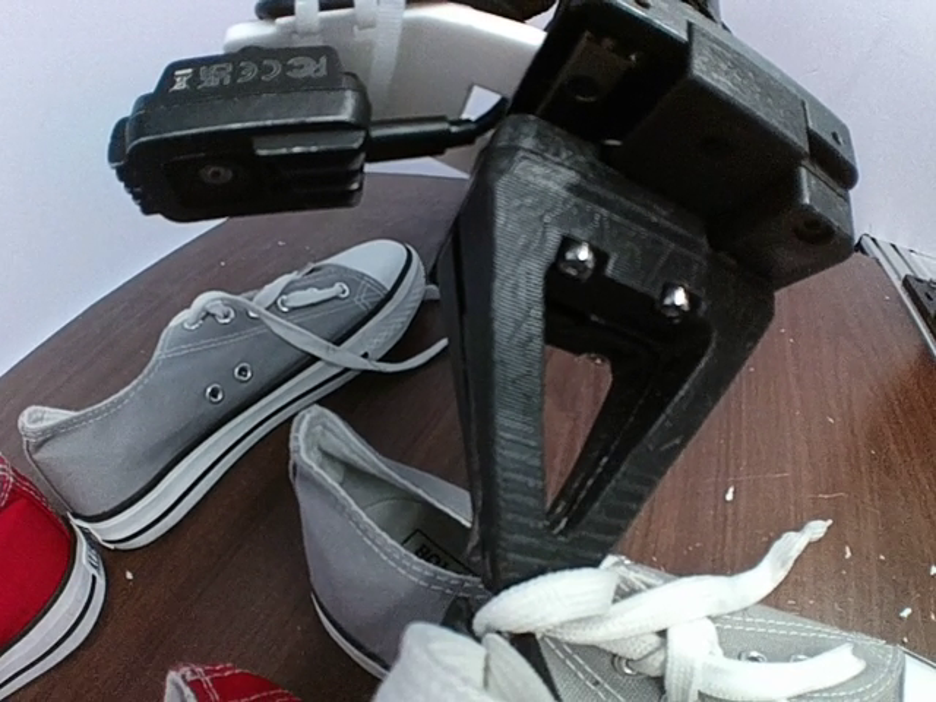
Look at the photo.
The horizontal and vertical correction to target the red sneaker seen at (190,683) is 0.06 meters left and 0.00 meters down.
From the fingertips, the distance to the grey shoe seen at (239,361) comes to 0.17 meters.
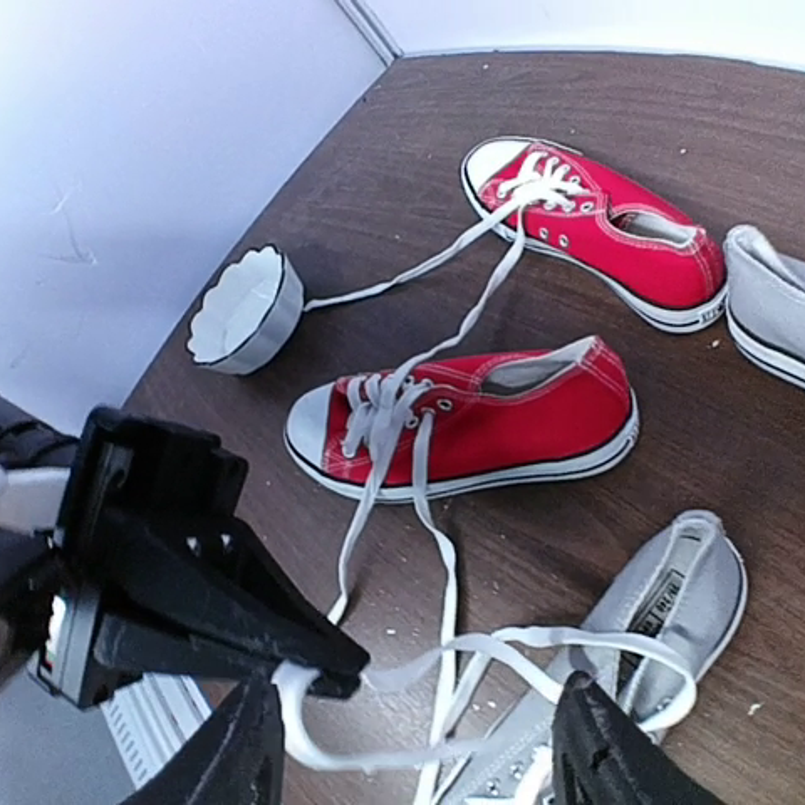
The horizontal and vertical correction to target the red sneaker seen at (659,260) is 0.14 meters right and 0.04 meters up.
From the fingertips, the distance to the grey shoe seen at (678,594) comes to 0.16 meters.
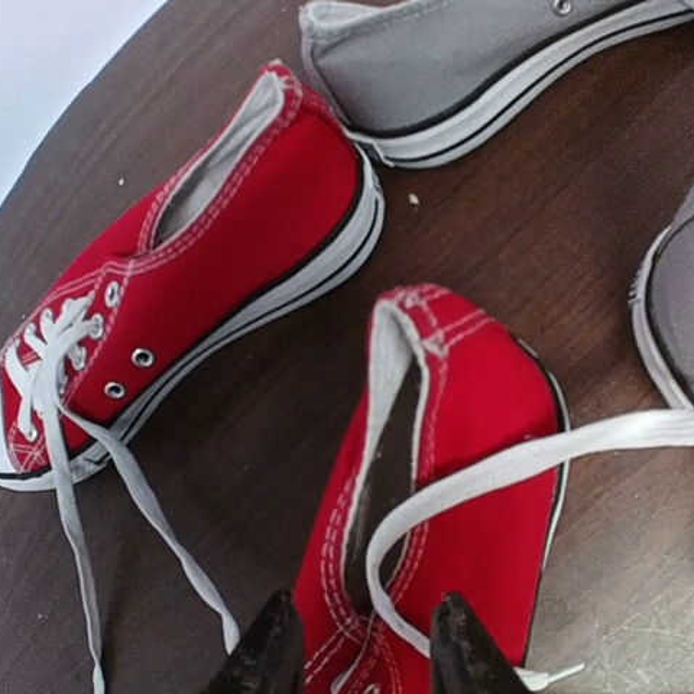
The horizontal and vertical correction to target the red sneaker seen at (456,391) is 0.02 meters right and 0.04 meters up.
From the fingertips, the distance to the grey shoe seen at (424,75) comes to 0.15 meters.
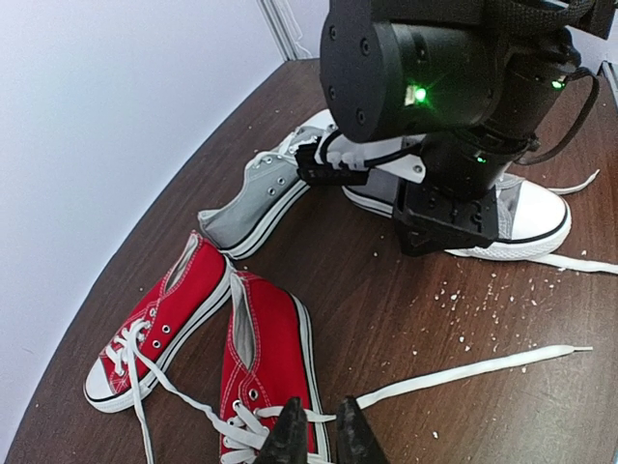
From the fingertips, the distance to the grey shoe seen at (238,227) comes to 0.28 meters.
